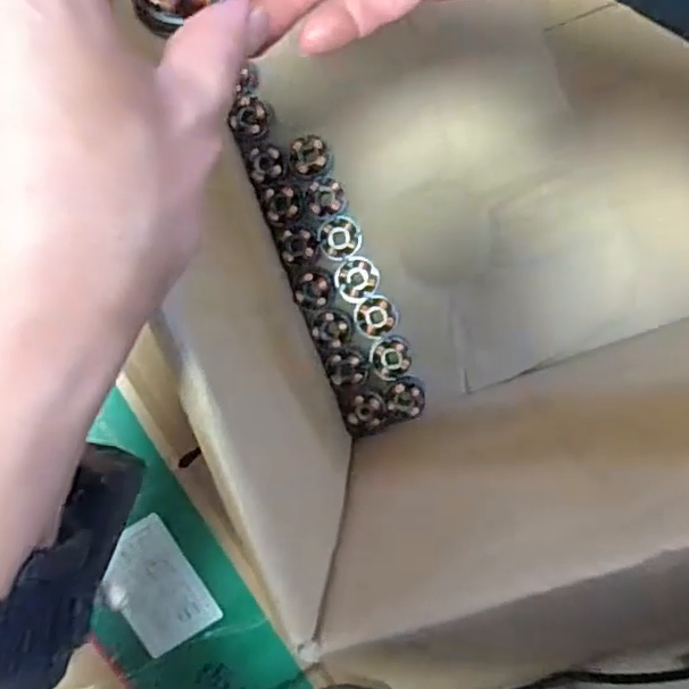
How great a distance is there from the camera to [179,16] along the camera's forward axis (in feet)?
0.650

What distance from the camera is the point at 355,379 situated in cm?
49.1

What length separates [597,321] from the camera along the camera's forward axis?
0.501 meters

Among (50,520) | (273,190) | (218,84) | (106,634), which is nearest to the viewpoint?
(50,520)

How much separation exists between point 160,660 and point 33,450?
0.339 metres

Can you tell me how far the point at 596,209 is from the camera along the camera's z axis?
1.611 feet

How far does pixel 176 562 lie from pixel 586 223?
1.179ft

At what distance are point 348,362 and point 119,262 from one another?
342 mm

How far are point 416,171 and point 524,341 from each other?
0.144 meters

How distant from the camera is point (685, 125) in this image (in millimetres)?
476

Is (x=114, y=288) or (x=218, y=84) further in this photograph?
(x=218, y=84)

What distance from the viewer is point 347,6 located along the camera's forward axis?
246mm

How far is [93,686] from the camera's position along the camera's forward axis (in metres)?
0.438

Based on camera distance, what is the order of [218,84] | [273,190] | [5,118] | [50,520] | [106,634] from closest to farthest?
1. [5,118]
2. [50,520]
3. [218,84]
4. [106,634]
5. [273,190]

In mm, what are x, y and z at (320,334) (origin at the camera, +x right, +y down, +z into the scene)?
(-17, -7, 491)

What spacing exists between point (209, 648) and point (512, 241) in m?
0.340

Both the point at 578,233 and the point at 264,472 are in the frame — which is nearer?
the point at 264,472

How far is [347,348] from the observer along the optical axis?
1.611 ft

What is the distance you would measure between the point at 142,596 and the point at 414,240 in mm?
298

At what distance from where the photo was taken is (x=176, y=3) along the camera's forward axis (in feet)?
0.645

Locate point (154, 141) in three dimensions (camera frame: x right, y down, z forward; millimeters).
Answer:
(-44, -46, 158)

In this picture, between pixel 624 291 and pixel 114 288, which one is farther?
pixel 624 291

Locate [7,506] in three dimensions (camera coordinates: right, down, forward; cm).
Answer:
(-7.2, 3.4, 14.8)
